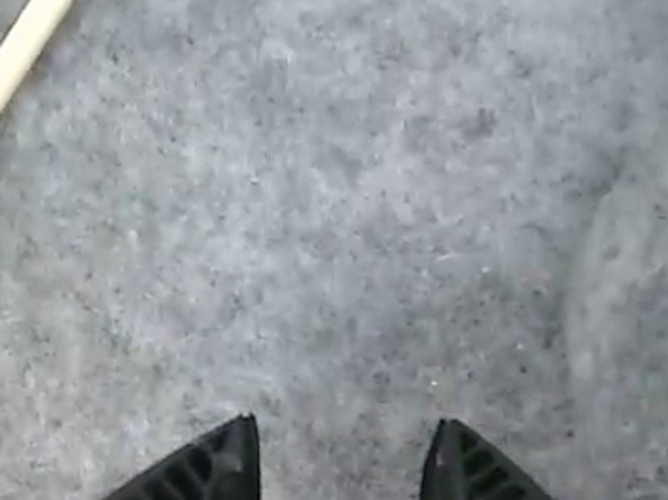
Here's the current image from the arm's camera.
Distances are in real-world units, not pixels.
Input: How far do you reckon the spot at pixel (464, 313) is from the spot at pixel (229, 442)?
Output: They're about 1.7 inches apart.
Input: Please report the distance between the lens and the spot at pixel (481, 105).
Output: The camera is 5.6 inches from the spot at pixel (481, 105).
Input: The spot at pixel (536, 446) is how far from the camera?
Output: It's about 5.2 inches away.
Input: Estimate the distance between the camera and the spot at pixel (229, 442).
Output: 4.7 inches, roughly.
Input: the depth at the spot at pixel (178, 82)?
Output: It's roughly 5.9 inches from the lens.
